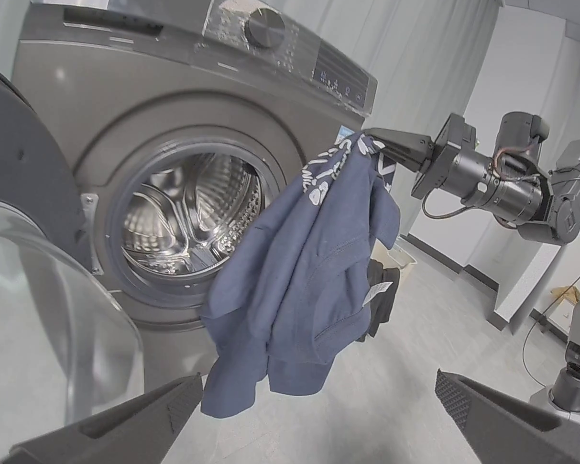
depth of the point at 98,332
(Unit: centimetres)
About 22.2 cm.

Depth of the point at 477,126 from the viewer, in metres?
Maybe 1.887 m.

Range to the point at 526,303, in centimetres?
Estimated at 130.1 cm.

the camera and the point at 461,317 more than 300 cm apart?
No

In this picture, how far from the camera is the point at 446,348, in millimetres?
Close to 1051 mm.

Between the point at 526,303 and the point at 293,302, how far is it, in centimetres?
Close to 208.6 cm.

